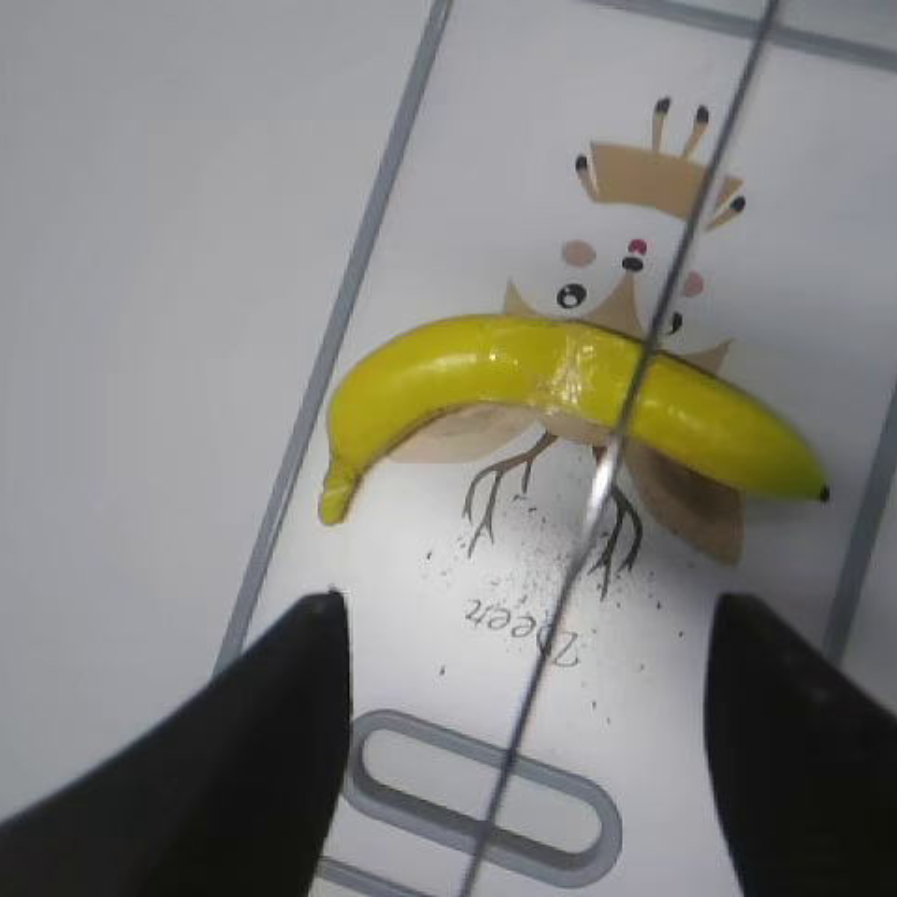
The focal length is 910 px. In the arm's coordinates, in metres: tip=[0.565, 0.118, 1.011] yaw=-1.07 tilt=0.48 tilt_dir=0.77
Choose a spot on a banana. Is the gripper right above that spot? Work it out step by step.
Banana: pixel (557, 369)
Going straight down, the gripper lands at: (602, 571)
Error right in the picture ≈ -0.015 m
Error up in the picture ≈ 0.073 m
Picture right, in the arm's axes = (cos(yaw), sin(yaw)) = (cos(-1.07), sin(-1.07)) = (0.480, -0.877)
Picture up, in the arm's axes = (-sin(yaw), cos(yaw)) = (0.877, 0.480)
Move = error right * picture right + error up * picture up = -0.015 * (0.480, -0.877) + 0.073 * (0.877, 0.480) = (0.057, 0.048) m
Goal = tip + move = (0.565, 0.118) + (0.057, 0.048) = (0.622, 0.166) m
Length of the move = sqrt(0.057^2 + 0.048^2) = 0.075 m
Lined up (within 0.02 m)? 0.075 >= 0.02, so no
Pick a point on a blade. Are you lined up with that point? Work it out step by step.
Blade: pixel (712, 185)
Going straight down, the gripper lands at: (602, 571)
Error right in the picture ≈ 0.042 m
Error up in the picture ≈ 0.149 m
Picture right, in the arm's axes = (cos(yaw), sin(yaw)) = (cos(-1.07), sin(-1.07)) = (0.480, -0.877)
Picture up, in the arm's axes = (-sin(yaw), cos(yaw)) = (0.877, 0.480)
Move = error right * picture right + error up * picture up = 0.042 * (0.480, -0.877) + 0.149 * (0.877, 0.480) = (0.151, 0.035) m
Goal = tip + move = (0.565, 0.118) + (0.151, 0.035) = (0.716, 0.153) m
Length of the move = sqrt(0.151^2 + 0.035^2) = 0.155 m
Lined up (within 0.02 m)? 0.155 >= 0.02, so no
